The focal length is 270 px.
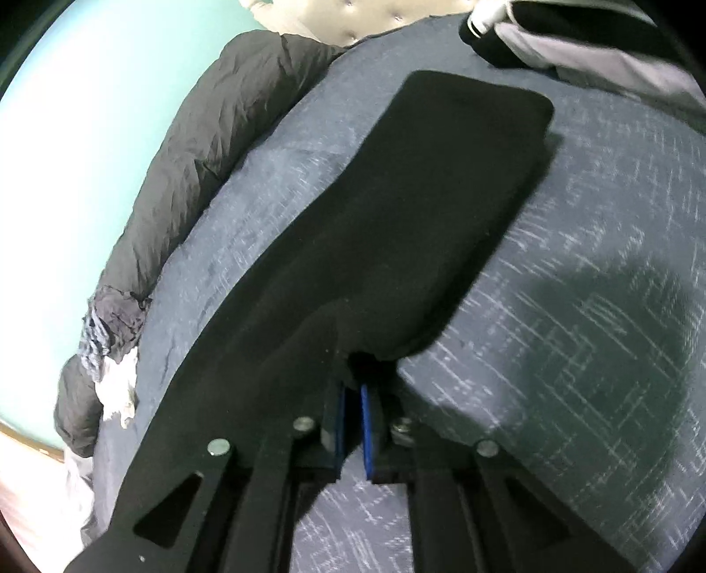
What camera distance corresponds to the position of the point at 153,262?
0.560 m

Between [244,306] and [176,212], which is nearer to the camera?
[244,306]

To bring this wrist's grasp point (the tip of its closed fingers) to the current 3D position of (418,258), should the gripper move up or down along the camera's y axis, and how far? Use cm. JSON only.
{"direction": "up", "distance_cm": 5.6}

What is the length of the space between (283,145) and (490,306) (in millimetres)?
445

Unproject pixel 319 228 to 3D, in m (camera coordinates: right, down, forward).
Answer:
(-0.021, -0.048, 0.170)

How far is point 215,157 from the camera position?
1.668 feet

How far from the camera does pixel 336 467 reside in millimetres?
64

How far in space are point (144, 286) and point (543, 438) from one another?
0.798 meters

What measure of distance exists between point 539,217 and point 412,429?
0.326ft

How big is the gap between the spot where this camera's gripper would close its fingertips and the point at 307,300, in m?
0.049

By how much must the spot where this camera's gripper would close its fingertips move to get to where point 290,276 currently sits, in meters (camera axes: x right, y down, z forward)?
(-0.039, -0.052, 0.032)

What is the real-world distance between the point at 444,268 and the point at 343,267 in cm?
5.6

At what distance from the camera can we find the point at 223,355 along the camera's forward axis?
17.3 cm

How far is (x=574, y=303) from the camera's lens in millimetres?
73

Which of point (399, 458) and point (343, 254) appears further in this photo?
point (343, 254)

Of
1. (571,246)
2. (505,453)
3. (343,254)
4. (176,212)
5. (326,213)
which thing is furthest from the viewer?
(176,212)

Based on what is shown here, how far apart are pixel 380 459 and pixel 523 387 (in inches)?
2.13

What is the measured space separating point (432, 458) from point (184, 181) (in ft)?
2.305

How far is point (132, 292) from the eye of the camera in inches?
21.72

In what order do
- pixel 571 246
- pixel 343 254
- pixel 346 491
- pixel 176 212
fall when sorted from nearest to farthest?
1. pixel 571 246
2. pixel 346 491
3. pixel 343 254
4. pixel 176 212

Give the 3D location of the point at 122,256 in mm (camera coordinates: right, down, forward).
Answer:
(-632, -129, 544)

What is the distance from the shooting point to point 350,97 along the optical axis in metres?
0.326

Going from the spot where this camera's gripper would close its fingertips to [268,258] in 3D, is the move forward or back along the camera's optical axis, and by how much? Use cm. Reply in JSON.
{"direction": "forward", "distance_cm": 5.7}

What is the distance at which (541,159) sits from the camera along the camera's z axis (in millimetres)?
99

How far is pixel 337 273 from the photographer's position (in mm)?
143

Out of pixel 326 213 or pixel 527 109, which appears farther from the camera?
pixel 326 213

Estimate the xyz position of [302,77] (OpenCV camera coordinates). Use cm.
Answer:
(-11.8, -53.7, 47.3)
